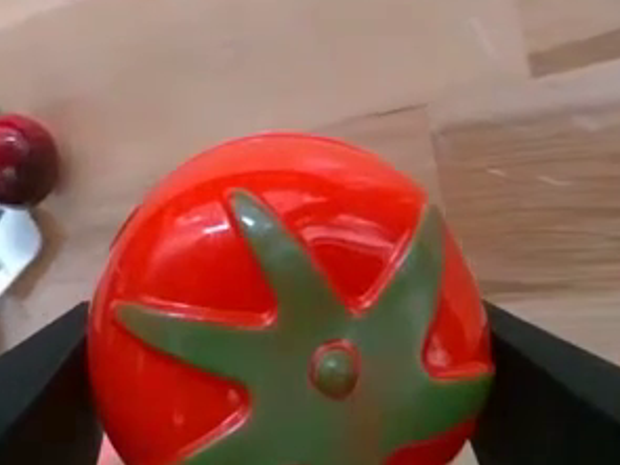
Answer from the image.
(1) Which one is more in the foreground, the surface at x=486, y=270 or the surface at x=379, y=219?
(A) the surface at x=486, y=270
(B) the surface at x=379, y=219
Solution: (B) the surface at x=379, y=219
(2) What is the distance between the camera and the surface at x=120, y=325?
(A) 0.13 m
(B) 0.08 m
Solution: (B) 0.08 m
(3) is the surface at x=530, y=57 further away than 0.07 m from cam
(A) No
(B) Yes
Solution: (B) Yes
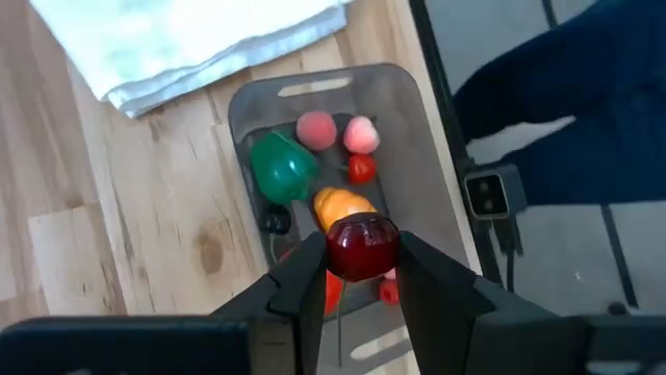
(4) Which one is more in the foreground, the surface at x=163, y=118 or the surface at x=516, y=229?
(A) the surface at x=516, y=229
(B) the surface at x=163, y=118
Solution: (B) the surface at x=163, y=118
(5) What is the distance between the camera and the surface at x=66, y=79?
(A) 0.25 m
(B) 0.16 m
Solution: (A) 0.25 m
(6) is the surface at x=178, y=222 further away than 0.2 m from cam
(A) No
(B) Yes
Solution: (B) Yes
